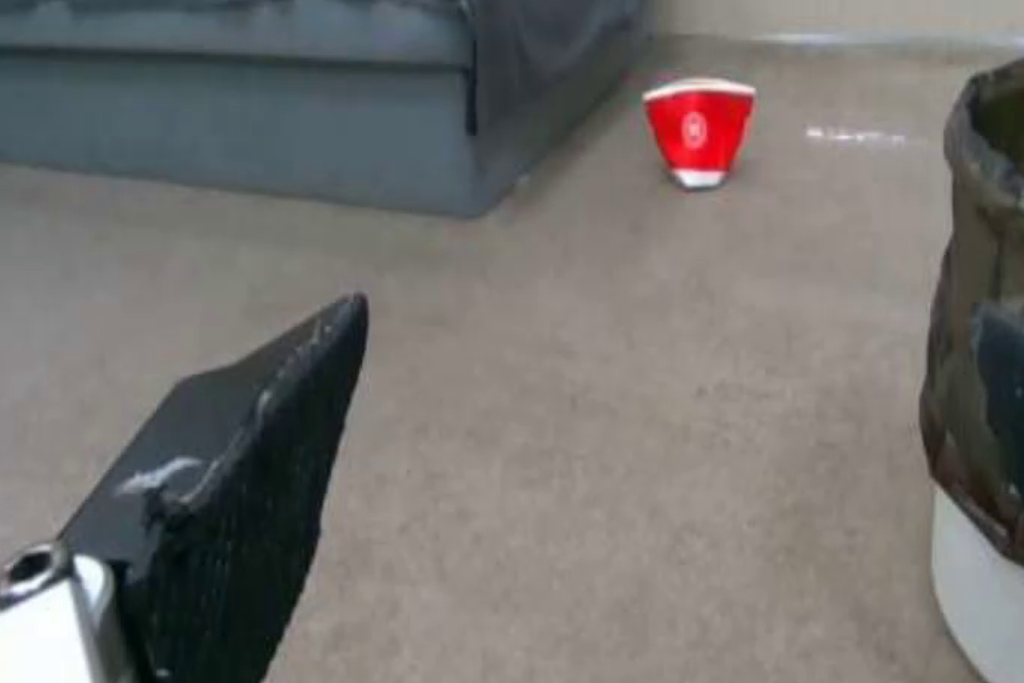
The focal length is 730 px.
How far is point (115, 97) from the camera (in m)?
1.14
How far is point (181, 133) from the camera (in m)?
1.12
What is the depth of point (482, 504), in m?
0.57
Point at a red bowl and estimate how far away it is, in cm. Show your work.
Pixel: (698, 115)
Edge pixels: (655, 133), (746, 133)
Span in pixels = 746 - 655 = 91 px
True span ≈ 12.5 cm
Depth = focal length · true span / span in pixels = 730 · 12.5 / 91 = 100.3 cm
